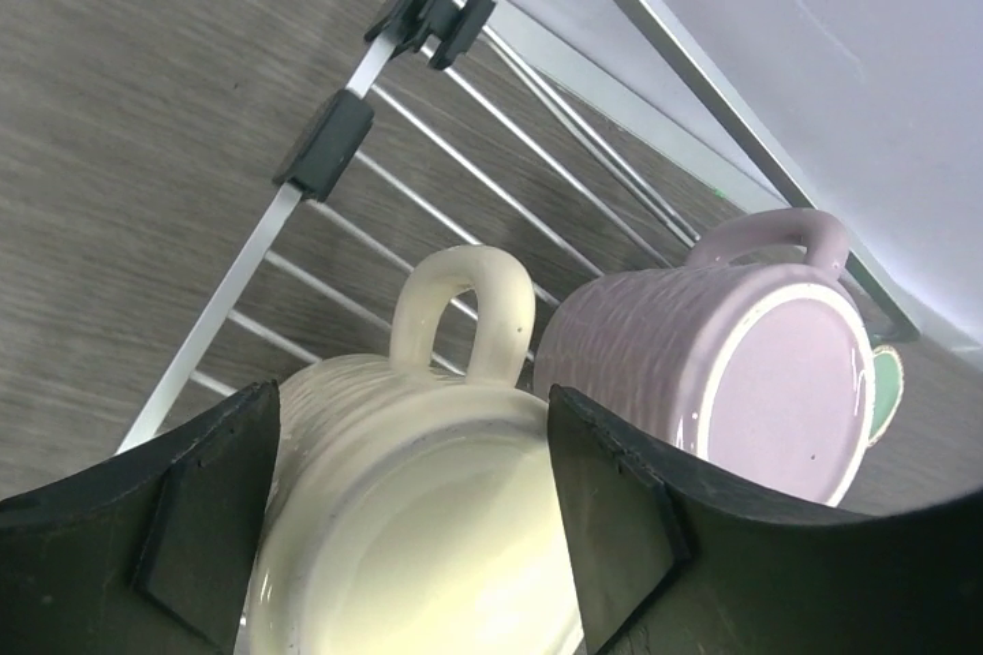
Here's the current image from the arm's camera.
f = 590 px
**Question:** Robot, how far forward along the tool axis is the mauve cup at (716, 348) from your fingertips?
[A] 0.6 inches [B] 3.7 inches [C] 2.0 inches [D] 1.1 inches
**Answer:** D

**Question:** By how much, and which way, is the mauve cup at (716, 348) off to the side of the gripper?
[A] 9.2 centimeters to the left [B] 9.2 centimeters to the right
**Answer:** B

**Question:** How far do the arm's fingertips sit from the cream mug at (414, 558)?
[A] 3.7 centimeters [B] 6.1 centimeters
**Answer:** A

